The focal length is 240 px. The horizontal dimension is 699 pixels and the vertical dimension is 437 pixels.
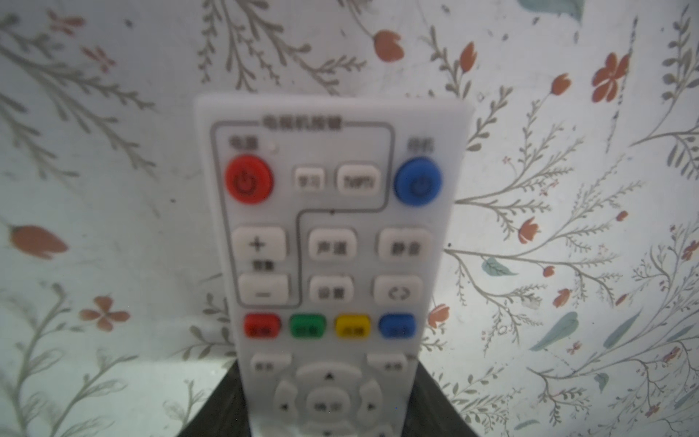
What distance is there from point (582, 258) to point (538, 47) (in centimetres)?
10.2

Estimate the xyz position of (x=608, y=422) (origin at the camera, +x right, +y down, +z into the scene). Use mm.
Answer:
(225, 155, 197)

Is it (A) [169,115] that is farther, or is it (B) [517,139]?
(B) [517,139]

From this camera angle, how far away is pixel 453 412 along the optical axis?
0.200 feet

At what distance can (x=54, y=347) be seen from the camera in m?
0.08

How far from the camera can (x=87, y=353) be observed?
0.08 m

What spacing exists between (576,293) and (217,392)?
178mm

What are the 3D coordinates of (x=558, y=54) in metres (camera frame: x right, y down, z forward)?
(0.081, -0.053, 0.086)

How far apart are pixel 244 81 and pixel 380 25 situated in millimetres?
42

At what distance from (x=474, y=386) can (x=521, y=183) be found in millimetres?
111

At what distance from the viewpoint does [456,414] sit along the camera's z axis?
61 millimetres

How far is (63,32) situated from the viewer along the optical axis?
0.184ft

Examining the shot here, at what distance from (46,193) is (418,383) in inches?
4.45

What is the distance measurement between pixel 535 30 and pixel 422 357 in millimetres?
131

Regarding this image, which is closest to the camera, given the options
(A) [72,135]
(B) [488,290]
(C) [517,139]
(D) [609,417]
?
(A) [72,135]

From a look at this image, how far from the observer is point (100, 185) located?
6.7cm

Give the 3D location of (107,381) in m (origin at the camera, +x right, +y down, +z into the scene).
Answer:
(-0.079, 0.055, 0.087)

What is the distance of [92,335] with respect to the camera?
8.0 cm

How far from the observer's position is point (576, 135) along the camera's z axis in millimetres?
99

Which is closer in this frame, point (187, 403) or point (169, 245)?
point (169, 245)

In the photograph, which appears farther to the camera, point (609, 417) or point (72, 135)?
point (609, 417)

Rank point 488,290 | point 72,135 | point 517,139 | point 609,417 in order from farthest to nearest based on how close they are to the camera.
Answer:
point 609,417 > point 488,290 > point 517,139 > point 72,135

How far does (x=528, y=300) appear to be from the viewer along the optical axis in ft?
0.41
